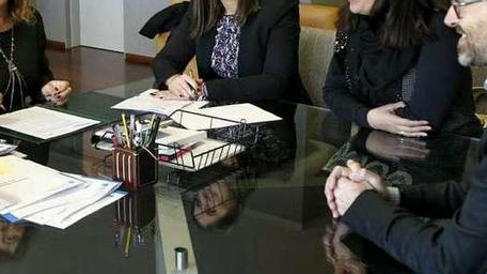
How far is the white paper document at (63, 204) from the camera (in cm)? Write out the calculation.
Edges: (1, 213), (126, 193)
Real size ≈ 27.4 cm
Size in the image = √((126 − 1)² + (213 − 193)²) = 127 px
Focal length ≈ 850 px
Distance from the camera = focal length × real size ÷ size in the image = 850 × 27.4 ÷ 127 = 183.4 cm
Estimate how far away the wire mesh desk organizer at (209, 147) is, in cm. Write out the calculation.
Edges: (157, 146), (244, 146)
Real size ≈ 23.1 cm
Size in the image = 244 − 157 = 87 px
Distance from the camera = focal length × real size ÷ size in the image = 850 × 23.1 ÷ 87 = 225.7 cm
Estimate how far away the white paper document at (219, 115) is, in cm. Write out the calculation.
Edges: (175, 122), (275, 115)
Real size ≈ 29.9 cm
Size in the image = √((275 − 175)² + (122 − 115)²) = 100 px
Distance from the camera = focal length × real size ÷ size in the image = 850 × 29.9 ÷ 100 = 254.2 cm
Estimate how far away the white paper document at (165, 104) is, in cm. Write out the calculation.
Edges: (112, 108), (207, 102)
Real size ≈ 30.1 cm
Size in the image = √((207 − 112)² + (108 − 102)²) = 95 px
Distance from the camera = focal length × real size ÷ size in the image = 850 × 30.1 ÷ 95 = 269.3 cm
